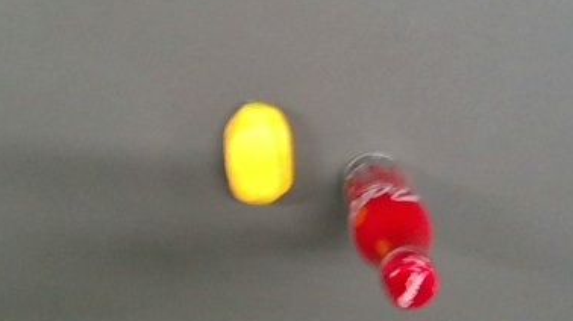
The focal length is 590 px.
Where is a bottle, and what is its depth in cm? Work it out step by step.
Position in the image: (390, 221)
Edges: (356, 248), (427, 212)
Apparent span = √((427 - 356)² + (248 - 212)²) = 80 px
True span ≈ 4.8 cm
Distance = focal length · true span / apparent span = 590 · 4.8 / 80 = 35.4 cm
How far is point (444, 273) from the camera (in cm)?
50.1
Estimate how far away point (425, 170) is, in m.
0.48
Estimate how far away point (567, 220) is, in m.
0.49
